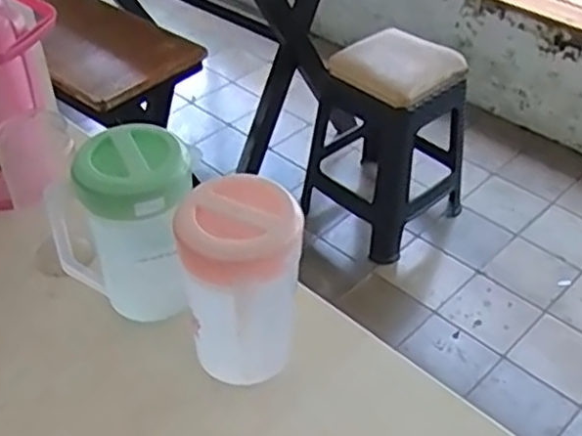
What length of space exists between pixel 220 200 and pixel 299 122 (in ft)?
5.64

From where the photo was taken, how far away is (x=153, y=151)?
0.78 m

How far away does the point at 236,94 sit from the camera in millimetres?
2788

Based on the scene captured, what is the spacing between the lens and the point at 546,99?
242.0cm

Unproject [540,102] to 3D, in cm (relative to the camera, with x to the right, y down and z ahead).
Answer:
(83.5, -38.9, 244.3)

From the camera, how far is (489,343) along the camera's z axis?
1823 mm

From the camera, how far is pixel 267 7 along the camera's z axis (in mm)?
1881

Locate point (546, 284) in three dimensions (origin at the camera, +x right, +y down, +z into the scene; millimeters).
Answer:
(688, 181, 1967)

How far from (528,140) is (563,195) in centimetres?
27.8

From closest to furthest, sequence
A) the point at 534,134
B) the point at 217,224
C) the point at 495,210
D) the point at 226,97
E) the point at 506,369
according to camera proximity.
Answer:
the point at 217,224 → the point at 506,369 → the point at 495,210 → the point at 534,134 → the point at 226,97

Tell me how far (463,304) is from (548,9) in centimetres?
100.6

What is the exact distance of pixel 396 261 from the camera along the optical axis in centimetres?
206.6

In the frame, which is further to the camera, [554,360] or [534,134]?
[534,134]

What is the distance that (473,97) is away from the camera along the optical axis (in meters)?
2.55

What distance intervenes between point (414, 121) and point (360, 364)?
108.7 centimetres

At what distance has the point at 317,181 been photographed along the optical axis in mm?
2076

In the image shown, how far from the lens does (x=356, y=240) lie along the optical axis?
7.076ft

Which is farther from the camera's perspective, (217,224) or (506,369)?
(506,369)

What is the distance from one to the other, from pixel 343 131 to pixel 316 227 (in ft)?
1.06

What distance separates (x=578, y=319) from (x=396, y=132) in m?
0.68

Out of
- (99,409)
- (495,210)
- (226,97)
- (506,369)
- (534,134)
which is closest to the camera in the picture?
(99,409)

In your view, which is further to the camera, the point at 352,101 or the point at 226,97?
the point at 226,97

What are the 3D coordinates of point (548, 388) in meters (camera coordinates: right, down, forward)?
(0.611, 0.406, 1.733)
